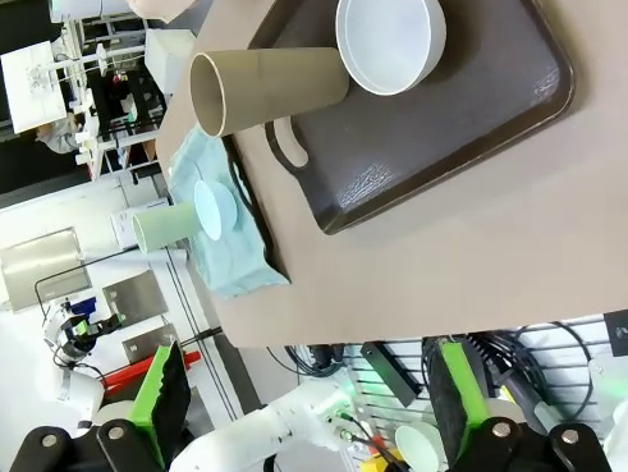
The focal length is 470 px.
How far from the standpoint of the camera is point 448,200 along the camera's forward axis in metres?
0.479

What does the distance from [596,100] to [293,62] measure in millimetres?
283

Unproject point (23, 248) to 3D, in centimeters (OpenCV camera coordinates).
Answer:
(-240.7, 11.6, 336.0)

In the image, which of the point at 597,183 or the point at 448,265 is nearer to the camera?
the point at 597,183

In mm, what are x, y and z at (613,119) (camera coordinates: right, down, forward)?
(227, -86, 293)

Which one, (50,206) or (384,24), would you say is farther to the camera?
(50,206)

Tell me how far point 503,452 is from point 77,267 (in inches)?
157.33

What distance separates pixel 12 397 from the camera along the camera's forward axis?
3143mm

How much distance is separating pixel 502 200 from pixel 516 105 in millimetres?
95

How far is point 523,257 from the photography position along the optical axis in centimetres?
42.1

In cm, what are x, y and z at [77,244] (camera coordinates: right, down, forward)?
(-197.1, 8.1, 355.3)

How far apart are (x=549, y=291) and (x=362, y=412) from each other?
0.655 metres

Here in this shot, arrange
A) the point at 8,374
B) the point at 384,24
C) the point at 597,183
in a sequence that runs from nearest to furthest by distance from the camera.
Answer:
the point at 597,183
the point at 384,24
the point at 8,374

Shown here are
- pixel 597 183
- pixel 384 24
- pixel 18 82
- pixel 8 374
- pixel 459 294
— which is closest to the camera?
pixel 597 183

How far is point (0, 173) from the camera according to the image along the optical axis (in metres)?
3.348

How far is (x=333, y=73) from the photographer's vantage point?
1.544 feet

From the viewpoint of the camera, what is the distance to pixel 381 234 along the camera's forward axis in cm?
60.3

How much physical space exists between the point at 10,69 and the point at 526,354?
304.3cm

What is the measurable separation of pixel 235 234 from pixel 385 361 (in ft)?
1.175

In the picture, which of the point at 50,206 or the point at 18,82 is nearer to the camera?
the point at 18,82

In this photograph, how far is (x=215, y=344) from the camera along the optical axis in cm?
383.0

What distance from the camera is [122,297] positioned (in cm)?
365.6

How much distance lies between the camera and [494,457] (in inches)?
3.26
